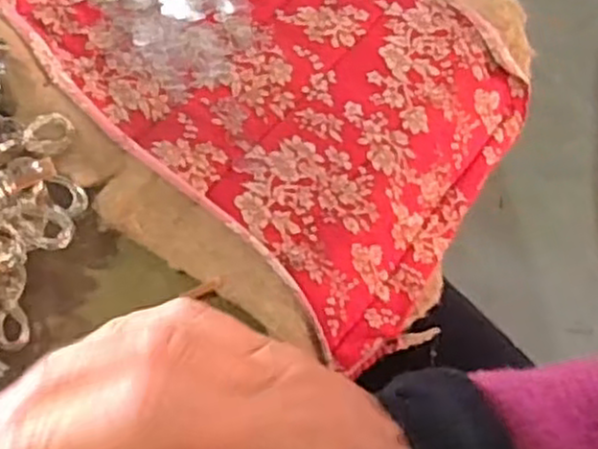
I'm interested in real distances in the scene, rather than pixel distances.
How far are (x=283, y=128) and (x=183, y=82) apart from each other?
0.203 ft

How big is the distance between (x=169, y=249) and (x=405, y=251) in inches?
4.95

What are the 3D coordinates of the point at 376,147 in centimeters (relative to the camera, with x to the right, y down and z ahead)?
(4.0, -4.2, 39.5)

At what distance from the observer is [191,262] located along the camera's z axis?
0.36 metres

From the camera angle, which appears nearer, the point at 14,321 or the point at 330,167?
the point at 14,321

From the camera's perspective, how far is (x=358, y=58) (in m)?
0.41

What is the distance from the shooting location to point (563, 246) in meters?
1.18

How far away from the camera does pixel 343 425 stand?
22.4 centimetres

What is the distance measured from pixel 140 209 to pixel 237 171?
0.05 meters

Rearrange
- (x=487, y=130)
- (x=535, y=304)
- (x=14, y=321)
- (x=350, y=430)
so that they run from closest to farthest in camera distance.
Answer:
(x=350, y=430)
(x=14, y=321)
(x=487, y=130)
(x=535, y=304)

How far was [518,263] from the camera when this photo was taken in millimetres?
1215

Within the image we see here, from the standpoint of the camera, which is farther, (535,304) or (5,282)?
(535,304)

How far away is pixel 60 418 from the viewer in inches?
7.66

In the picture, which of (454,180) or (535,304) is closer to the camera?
(454,180)

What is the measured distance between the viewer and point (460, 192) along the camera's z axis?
42.1cm

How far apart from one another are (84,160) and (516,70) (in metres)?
0.25

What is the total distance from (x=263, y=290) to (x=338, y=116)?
0.346 ft

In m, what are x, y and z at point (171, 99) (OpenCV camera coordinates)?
(-0.071, -0.069, 0.396)

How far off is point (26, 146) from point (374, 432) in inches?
9.12

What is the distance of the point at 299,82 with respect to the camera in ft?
1.33

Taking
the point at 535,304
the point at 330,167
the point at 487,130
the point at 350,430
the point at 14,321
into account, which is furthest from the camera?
the point at 535,304

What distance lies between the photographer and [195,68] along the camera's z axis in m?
0.40

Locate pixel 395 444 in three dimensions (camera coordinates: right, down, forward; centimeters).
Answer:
(2.9, 6.6, 23.8)
